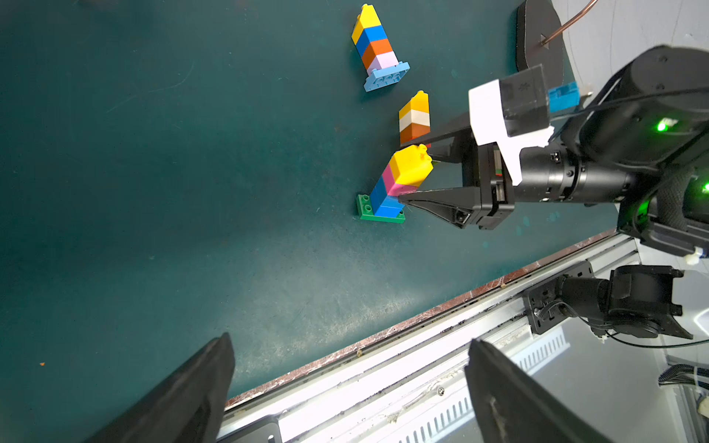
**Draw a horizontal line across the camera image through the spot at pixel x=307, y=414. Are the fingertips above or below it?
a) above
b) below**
a

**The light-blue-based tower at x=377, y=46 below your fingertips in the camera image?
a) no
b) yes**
a

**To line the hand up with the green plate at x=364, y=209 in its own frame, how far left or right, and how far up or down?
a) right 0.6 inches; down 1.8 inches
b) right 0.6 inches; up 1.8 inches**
a

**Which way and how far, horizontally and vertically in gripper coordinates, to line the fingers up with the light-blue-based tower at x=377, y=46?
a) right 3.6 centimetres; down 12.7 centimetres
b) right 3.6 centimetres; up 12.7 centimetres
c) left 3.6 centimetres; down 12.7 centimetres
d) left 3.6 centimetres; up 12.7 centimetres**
b

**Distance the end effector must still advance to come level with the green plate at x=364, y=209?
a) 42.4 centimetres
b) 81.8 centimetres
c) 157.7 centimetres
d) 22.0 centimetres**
d

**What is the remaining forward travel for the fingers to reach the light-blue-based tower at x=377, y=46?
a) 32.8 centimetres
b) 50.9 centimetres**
a

